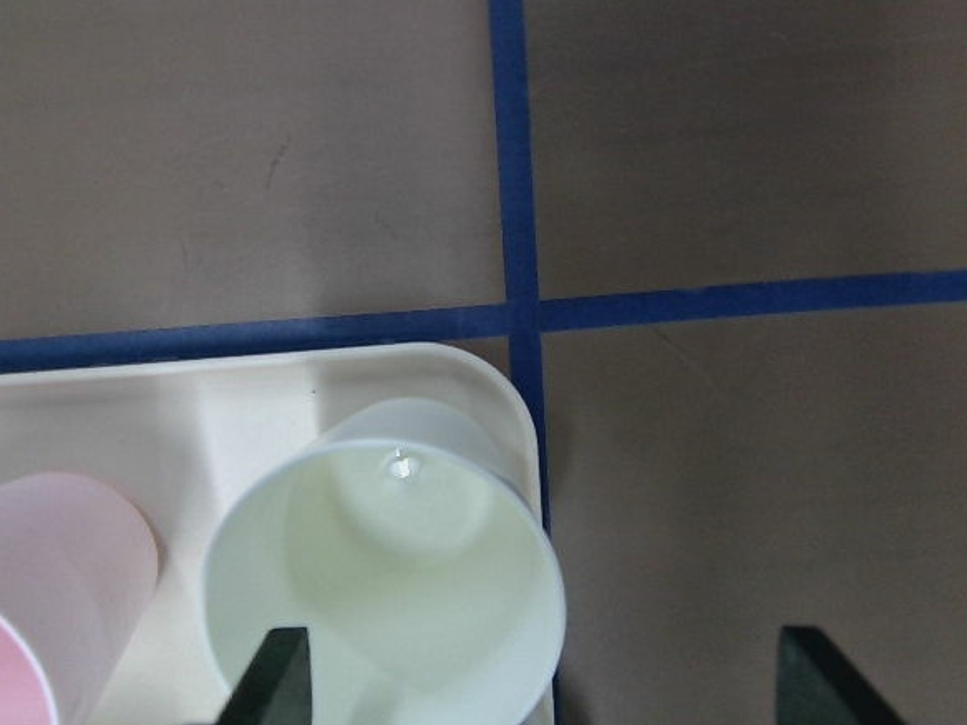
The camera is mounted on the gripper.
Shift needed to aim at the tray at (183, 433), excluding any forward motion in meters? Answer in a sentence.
Aligning the claw with the tray at (183, 433) in the gripper frame takes 0.107 m to the left and 0.028 m up.

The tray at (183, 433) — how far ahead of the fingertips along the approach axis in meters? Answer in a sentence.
The remaining forward travel before the fingers are even with the tray at (183, 433) is 0.077 m.

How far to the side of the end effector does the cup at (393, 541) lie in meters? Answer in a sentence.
Lining my fingers up with the cup at (393, 541) takes a sideways move of 0.044 m to the left.

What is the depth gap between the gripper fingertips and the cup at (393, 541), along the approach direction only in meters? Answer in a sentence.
The gripper's remaining advance to be level with the cup at (393, 541) is 0.084 m.

